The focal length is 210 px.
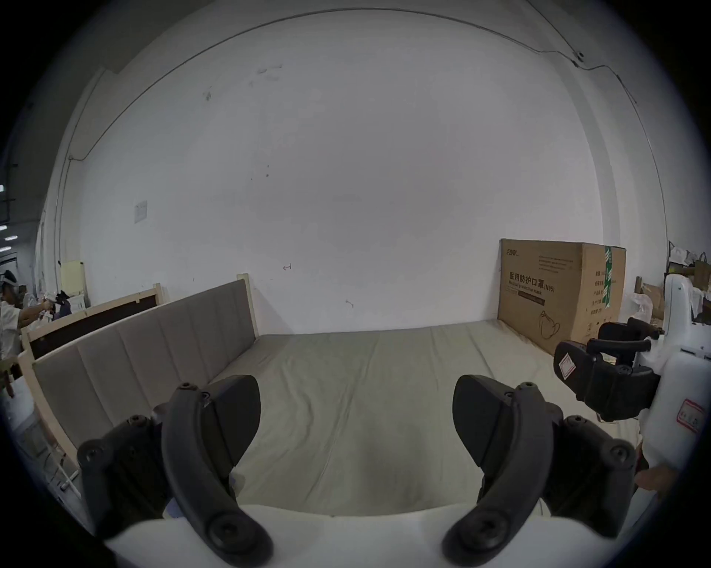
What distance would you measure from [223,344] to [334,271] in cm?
67.0

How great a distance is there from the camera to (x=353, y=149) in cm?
98.9

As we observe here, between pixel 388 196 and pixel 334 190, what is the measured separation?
28.7 cm

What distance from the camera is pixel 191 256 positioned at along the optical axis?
3.682ft

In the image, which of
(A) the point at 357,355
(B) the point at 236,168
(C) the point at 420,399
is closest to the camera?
(C) the point at 420,399

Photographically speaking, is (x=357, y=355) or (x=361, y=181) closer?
(x=357, y=355)

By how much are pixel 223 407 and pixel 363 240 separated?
1.060m

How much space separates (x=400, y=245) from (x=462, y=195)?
1.557 ft

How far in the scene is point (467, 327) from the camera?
1.055 metres

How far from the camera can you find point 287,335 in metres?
1.161

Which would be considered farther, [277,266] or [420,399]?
[277,266]

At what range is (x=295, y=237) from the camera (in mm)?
1089

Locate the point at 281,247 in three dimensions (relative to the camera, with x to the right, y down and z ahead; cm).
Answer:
(-40.7, -20.9, 110.1)

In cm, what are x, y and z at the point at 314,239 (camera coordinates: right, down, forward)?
(-21.8, -24.1, 108.9)

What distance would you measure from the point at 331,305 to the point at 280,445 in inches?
31.33

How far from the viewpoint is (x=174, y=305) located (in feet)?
1.890

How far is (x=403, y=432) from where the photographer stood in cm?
45.5

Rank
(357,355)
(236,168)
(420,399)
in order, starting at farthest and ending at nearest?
(236,168), (357,355), (420,399)

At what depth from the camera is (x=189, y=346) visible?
0.606 m

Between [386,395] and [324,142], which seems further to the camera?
[324,142]

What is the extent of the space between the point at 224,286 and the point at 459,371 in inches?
42.93

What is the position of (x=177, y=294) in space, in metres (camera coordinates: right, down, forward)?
(-1.290, 0.066, 1.173)

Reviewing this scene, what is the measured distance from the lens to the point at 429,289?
111.7 centimetres
